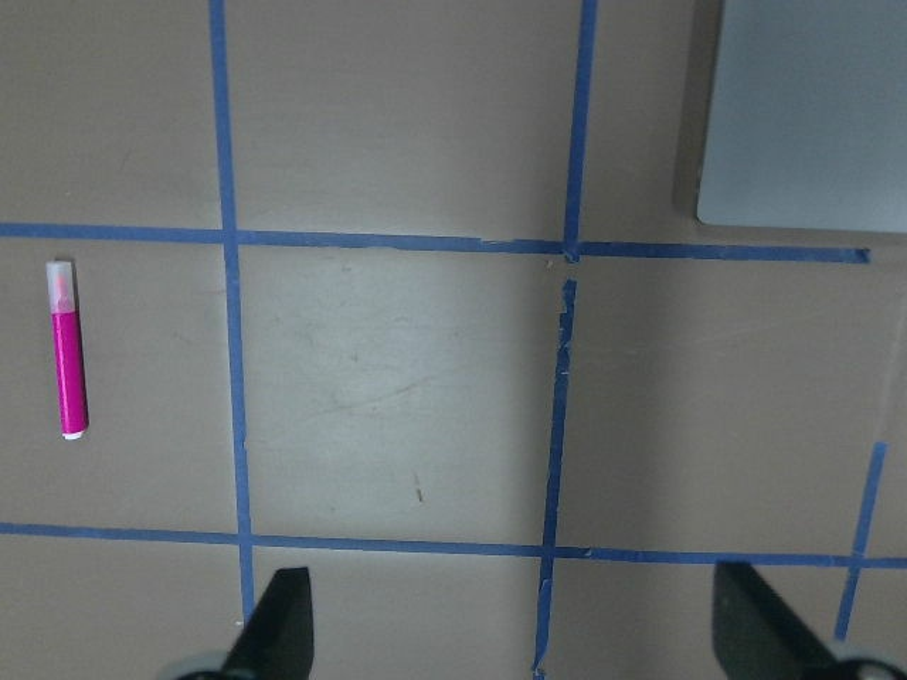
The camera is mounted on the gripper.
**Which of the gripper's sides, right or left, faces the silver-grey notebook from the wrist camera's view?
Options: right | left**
right

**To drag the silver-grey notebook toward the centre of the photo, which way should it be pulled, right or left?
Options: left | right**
left

